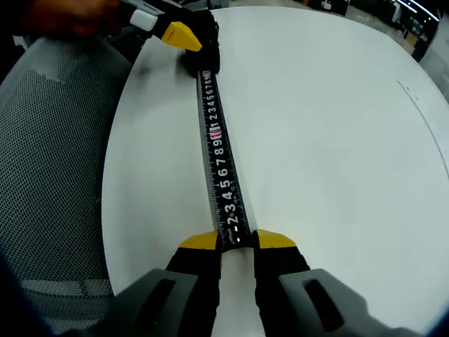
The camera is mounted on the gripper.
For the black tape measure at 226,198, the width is 2.3 cm.
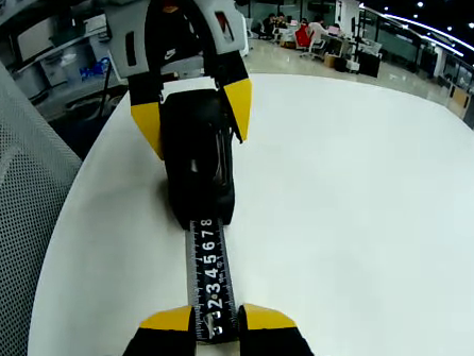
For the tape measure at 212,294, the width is 2.5 cm.
